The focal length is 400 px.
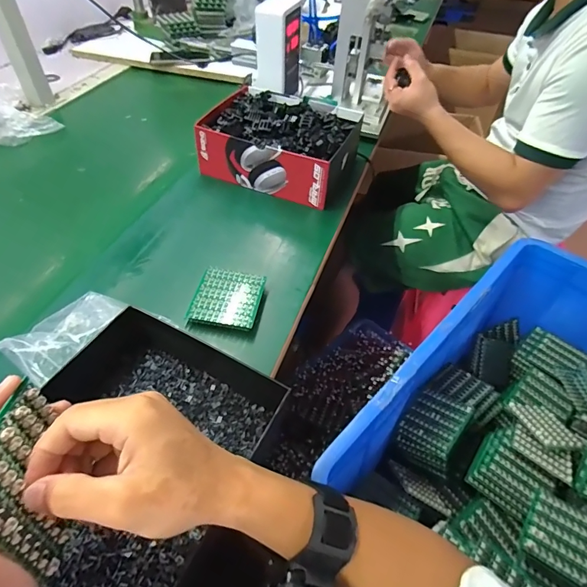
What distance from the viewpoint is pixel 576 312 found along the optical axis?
28.72 inches

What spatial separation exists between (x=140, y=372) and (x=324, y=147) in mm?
449

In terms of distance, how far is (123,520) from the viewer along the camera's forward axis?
8.21 inches

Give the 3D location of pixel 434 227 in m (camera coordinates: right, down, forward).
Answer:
(0.319, -0.149, 0.908)

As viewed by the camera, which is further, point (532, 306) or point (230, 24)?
point (230, 24)

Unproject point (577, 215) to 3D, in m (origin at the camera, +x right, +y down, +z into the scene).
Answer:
(0.593, -0.164, 0.838)

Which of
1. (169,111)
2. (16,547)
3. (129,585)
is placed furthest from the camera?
(169,111)

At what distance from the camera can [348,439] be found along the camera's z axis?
45.3cm

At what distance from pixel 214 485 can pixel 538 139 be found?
0.75 m

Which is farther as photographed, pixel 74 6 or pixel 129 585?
pixel 74 6

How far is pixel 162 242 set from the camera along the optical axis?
1.983 feet

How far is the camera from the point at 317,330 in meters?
1.09

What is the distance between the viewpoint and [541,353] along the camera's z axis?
0.71 metres

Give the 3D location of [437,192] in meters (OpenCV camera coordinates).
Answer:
(0.371, -0.261, 1.035)

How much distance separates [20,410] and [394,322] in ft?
4.03

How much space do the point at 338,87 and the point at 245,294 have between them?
624 mm

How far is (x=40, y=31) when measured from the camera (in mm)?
1122

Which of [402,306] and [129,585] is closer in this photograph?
[129,585]

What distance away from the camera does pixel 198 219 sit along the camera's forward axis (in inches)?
25.19

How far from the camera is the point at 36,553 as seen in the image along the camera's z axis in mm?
213

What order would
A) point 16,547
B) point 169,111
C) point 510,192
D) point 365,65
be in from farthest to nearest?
1. point 169,111
2. point 365,65
3. point 510,192
4. point 16,547

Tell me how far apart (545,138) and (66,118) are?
3.177 feet

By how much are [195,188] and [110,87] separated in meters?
0.51
